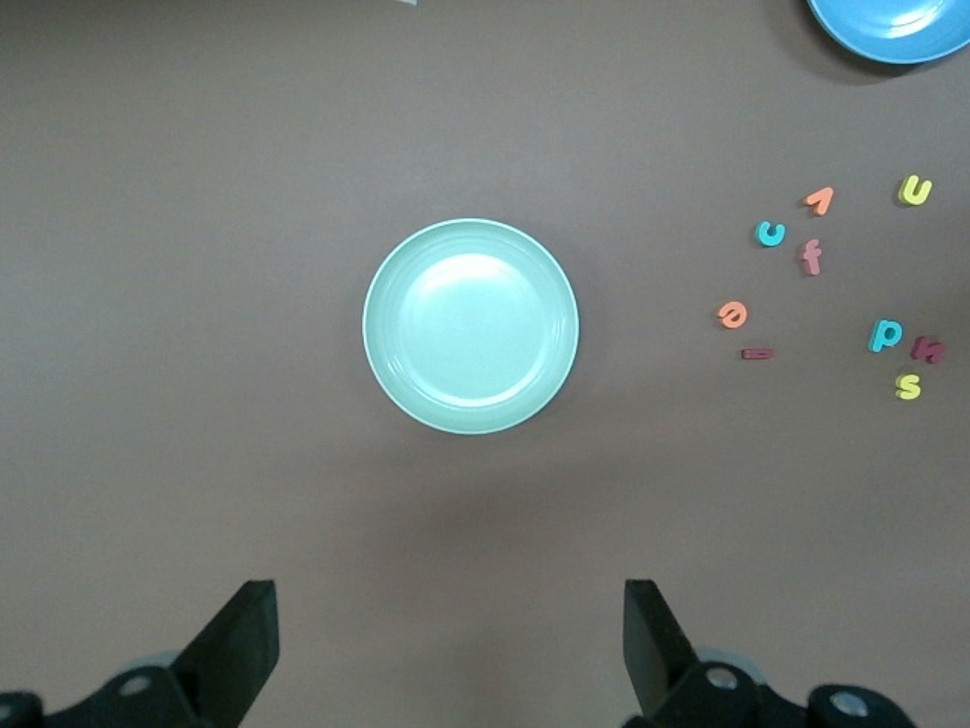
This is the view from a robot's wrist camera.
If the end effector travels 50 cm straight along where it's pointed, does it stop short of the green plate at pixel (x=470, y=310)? No
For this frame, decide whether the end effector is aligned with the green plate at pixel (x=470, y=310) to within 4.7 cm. No
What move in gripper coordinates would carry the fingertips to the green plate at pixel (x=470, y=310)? Left: 0.9 cm, up: 8.4 cm, forward: 40.0 cm
